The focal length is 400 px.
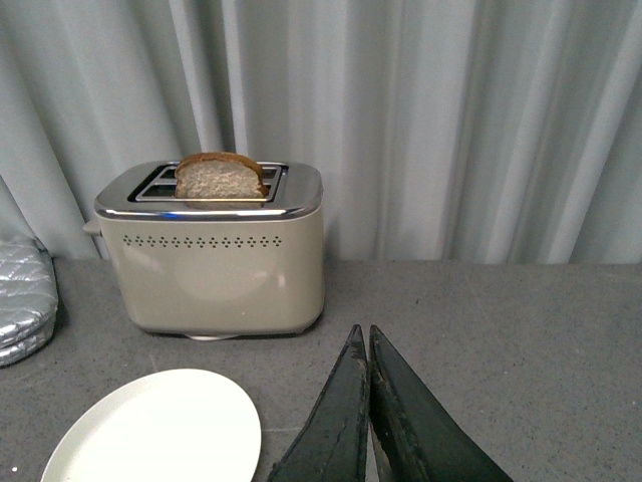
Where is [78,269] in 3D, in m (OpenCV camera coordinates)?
(-0.397, 0.039, 0.648)

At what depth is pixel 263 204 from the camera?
0.42 m

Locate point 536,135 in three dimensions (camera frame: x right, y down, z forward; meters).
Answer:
(0.303, -0.157, 0.561)

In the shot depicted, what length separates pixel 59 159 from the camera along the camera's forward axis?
23.99 inches

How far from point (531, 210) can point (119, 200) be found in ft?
1.97

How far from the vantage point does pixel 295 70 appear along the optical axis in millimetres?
552

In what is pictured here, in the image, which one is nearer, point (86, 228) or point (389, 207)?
point (86, 228)

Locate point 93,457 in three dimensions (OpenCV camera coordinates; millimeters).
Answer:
(-212, 197, 368)

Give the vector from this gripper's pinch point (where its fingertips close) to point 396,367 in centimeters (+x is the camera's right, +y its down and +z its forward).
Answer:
(0.8, 0.2, -1.9)

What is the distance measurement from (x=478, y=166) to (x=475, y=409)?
14.53 inches

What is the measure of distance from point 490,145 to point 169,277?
490 millimetres

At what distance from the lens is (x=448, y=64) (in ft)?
1.68

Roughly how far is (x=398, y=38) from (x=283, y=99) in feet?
0.58

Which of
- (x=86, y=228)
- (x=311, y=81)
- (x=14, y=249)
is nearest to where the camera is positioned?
(x=86, y=228)

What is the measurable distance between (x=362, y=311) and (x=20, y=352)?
1.389ft

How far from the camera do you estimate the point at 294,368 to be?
1.526ft

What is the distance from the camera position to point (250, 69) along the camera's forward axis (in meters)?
0.54

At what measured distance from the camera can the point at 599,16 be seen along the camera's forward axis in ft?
1.63

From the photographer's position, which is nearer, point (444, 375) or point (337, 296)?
point (444, 375)

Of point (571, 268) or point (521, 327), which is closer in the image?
point (521, 327)

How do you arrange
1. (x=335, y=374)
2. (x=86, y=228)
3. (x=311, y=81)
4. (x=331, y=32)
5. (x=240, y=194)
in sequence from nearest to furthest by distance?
(x=335, y=374) < (x=240, y=194) < (x=86, y=228) < (x=331, y=32) < (x=311, y=81)

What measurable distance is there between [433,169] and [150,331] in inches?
17.72

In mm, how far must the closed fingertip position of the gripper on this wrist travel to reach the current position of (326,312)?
455

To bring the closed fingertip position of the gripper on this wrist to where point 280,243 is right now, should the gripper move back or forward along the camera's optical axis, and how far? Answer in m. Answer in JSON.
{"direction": "forward", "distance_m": 0.326}

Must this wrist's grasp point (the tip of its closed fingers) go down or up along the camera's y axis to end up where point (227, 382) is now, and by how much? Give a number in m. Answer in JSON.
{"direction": "down", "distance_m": 0.122}

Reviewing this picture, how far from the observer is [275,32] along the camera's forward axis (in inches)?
20.68

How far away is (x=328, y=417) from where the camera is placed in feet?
0.22
